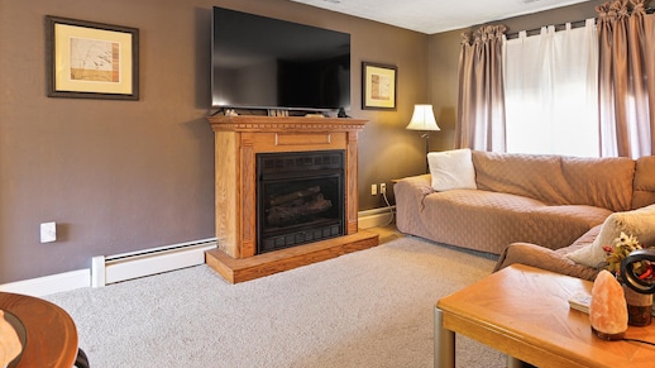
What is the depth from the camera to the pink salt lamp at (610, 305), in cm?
117.2
